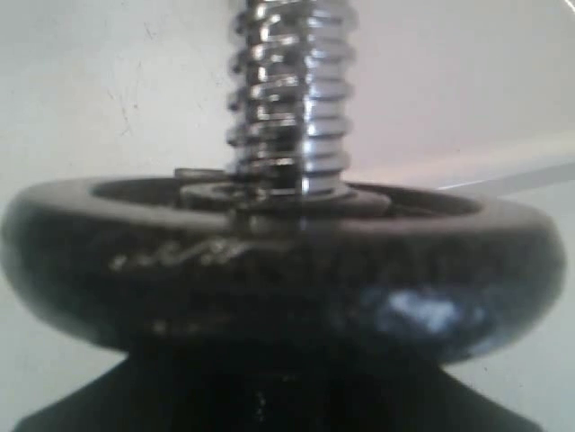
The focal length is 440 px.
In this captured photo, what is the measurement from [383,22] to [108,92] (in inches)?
6.06

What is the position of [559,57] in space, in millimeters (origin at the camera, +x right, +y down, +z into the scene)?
(157, -81, 258)

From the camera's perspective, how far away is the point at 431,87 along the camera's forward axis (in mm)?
241

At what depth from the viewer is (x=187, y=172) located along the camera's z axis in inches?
7.98

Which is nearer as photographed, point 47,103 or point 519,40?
point 47,103

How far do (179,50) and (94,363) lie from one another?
152mm

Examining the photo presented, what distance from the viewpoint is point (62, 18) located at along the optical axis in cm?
22.8

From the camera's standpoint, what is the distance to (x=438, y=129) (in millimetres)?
231

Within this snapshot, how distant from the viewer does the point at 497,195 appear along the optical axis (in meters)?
0.221

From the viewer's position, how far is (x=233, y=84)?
0.227 metres

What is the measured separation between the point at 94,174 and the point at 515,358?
20.2 cm

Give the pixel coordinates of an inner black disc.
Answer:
(270, 271)

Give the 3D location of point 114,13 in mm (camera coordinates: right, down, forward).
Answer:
(-90, -96, 233)

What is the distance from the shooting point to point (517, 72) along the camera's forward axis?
0.821 ft

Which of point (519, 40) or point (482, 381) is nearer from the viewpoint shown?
point (482, 381)

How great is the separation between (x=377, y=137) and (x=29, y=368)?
0.182 meters

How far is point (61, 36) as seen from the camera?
225mm

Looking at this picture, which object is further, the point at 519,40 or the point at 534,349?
the point at 519,40
